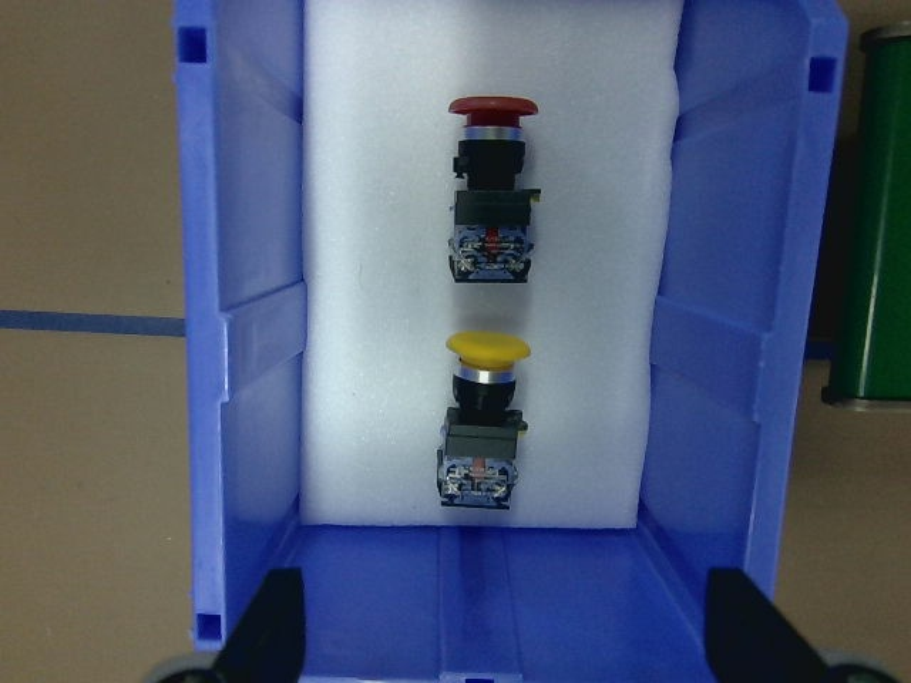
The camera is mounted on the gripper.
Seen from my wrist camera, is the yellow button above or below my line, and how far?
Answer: up 1.6 in
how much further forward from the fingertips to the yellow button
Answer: 5.4 in
